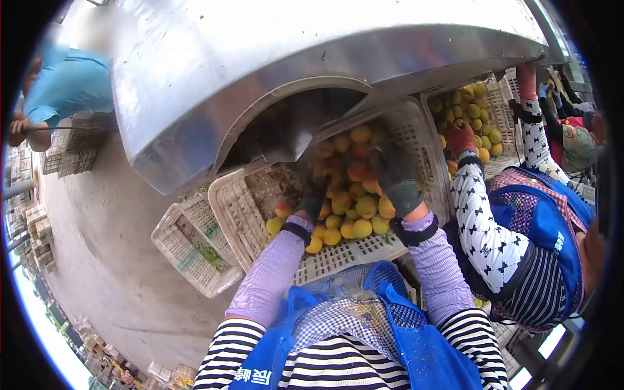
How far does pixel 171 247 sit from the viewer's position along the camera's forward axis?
101.5 cm

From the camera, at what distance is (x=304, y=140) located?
320mm

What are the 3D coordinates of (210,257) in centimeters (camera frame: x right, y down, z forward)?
(-67.5, 44.9, 122.1)

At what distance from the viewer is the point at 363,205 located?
0.554 m

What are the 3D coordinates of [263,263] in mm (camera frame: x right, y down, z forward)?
(-82, 131, 351)

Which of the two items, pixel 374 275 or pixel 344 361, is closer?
pixel 344 361

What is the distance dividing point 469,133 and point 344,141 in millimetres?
378

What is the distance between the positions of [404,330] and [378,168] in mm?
276

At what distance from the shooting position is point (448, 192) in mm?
425

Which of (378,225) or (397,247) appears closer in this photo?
(397,247)

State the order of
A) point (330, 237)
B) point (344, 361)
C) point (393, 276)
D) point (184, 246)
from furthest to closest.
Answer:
1. point (184, 246)
2. point (330, 237)
3. point (393, 276)
4. point (344, 361)

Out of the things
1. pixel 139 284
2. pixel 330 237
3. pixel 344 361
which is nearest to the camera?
pixel 344 361

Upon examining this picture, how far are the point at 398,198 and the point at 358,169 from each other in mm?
284

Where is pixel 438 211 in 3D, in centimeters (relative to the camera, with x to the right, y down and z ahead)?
(35.4, 4.8, 45.0)

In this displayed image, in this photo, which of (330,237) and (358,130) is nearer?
(358,130)

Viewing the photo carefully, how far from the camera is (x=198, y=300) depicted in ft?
4.635

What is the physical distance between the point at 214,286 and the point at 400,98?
4.507ft

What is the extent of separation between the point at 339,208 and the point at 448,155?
376 millimetres

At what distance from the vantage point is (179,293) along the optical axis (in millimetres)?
1487

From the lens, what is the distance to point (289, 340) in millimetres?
187

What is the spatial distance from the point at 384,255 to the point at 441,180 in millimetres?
237

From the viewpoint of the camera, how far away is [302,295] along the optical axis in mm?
344

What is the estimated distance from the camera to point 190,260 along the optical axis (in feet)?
3.564
